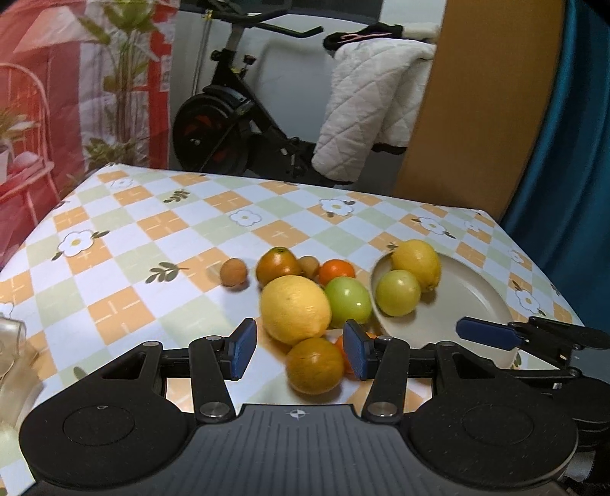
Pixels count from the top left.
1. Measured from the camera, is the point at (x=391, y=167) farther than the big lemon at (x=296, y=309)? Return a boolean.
true
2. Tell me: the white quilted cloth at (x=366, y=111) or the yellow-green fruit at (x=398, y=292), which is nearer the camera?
It looks like the yellow-green fruit is nearer.
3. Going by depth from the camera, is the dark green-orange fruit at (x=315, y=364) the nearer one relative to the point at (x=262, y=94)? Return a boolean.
true
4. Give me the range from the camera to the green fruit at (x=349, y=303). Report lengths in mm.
Somewhere near 243 mm.
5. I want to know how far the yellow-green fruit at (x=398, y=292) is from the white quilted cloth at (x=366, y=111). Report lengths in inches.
25.6 in
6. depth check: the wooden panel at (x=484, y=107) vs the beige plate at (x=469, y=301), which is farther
The wooden panel is deeper.
